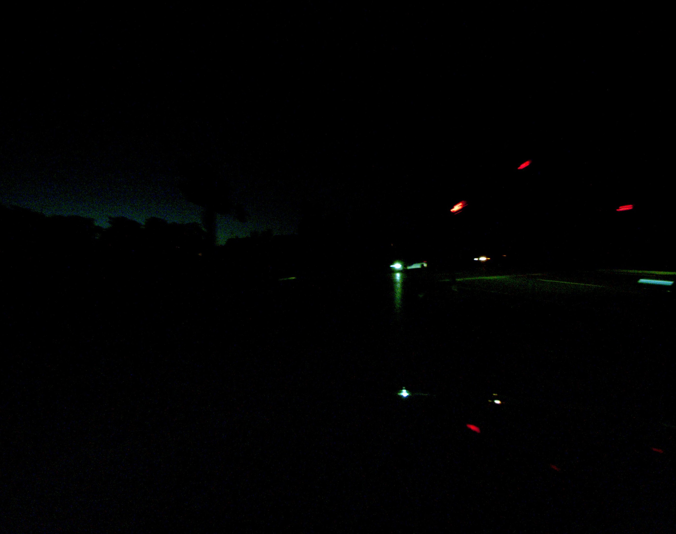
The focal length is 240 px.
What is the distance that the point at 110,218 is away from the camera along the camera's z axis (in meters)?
37.5

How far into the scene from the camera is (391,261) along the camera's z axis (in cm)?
4044

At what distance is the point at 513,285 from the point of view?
11873 millimetres

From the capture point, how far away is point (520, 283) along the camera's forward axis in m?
12.2

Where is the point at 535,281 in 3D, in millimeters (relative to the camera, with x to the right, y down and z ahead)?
(10435, 622, 12604)

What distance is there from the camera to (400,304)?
8834 mm

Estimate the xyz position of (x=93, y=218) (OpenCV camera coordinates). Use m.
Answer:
(-42.66, -8.95, 41.25)

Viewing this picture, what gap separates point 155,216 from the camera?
63244mm

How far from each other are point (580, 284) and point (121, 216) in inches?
2256

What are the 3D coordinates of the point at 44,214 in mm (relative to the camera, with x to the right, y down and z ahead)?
(-50366, -9398, 40616)

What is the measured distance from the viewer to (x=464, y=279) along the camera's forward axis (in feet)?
49.4

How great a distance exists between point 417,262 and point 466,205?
29.5 metres

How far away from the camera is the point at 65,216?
3999 cm

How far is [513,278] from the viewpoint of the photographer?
1436cm
